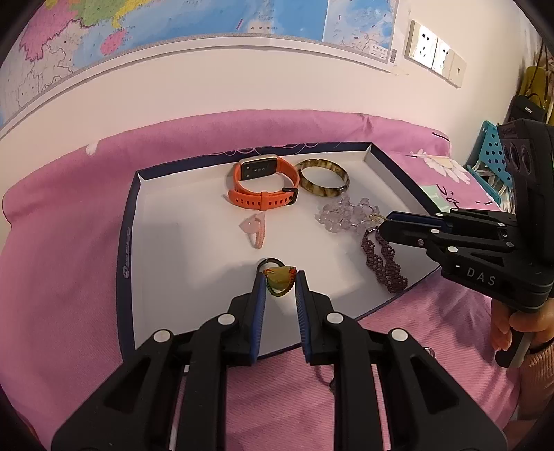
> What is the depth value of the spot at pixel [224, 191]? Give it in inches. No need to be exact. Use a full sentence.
Measured from the camera, the spot at pixel [224, 191] is 8 inches away.
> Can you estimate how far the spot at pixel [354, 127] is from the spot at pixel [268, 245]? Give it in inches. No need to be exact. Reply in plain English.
Straight-line distance, the spot at pixel [268, 245] to the spot at pixel [354, 127]: 11 inches.
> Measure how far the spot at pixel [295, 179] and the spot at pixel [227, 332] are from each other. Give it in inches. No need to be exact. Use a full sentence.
The spot at pixel [295, 179] and the spot at pixel [227, 332] sit about 7 inches from each other.
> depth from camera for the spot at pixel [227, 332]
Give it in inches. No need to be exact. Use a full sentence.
The camera sees the spot at pixel [227, 332] at a depth of 3 inches.
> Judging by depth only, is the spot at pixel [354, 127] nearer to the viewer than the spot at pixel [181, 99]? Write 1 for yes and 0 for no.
0
